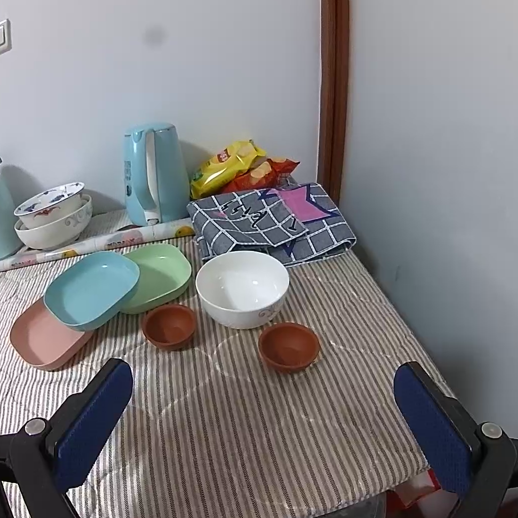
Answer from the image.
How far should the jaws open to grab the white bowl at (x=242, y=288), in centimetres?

~11.6 centimetres

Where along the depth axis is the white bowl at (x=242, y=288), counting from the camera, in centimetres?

~43.7 centimetres

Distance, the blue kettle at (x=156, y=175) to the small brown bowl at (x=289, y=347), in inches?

~15.8 inches

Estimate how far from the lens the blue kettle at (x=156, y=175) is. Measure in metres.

~0.540 metres

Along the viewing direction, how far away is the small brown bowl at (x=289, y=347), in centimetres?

~36.6 centimetres

